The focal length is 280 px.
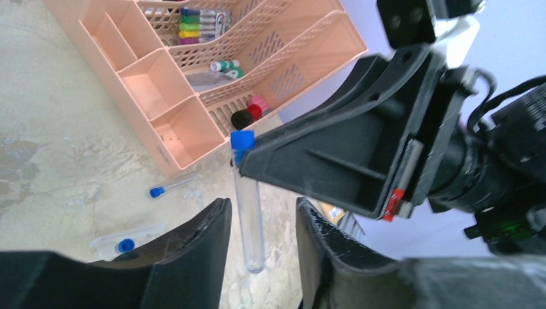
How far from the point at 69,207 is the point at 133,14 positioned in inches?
10.97

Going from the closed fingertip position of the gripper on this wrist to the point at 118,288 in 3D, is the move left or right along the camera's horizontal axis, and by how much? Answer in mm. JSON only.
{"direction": "left", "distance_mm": 19}

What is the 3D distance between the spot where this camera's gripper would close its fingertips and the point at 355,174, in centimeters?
5.7

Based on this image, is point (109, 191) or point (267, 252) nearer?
point (109, 191)

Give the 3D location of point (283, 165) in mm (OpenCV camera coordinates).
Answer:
(3, 5, 146)

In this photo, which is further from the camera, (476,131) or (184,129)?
(184,129)

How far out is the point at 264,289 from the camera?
469 millimetres

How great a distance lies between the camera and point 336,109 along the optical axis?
0.540ft

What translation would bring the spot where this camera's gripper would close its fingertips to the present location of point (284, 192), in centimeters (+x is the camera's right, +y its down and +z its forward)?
(2.5, 5.2, 46.4)

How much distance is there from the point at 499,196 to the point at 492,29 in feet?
1.377

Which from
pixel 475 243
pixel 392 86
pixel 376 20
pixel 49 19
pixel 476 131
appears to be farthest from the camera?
pixel 475 243

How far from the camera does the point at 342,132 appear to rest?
0.506 ft

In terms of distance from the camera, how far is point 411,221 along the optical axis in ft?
2.283

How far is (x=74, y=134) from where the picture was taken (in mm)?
349

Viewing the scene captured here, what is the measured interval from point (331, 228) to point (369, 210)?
0.064 meters

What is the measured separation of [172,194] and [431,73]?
0.373 meters

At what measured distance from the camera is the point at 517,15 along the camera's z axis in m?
0.449

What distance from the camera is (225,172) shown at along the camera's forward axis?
50.7 centimetres

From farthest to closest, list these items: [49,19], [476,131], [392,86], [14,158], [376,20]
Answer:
[376,20] > [49,19] > [14,158] > [476,131] > [392,86]

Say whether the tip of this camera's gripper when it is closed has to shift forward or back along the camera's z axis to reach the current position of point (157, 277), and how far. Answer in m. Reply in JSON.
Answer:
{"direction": "back", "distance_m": 0.094}

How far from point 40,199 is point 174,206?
0.157 metres

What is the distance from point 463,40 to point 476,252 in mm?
663

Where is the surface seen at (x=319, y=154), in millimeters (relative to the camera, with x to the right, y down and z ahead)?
(23, -1, 150)

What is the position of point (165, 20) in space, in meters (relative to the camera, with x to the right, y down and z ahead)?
(-0.200, -0.243, 0.489)

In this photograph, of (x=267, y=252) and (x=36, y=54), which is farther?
(x=267, y=252)

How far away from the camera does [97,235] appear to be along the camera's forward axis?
32.4 centimetres

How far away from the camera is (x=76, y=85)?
1.229 feet
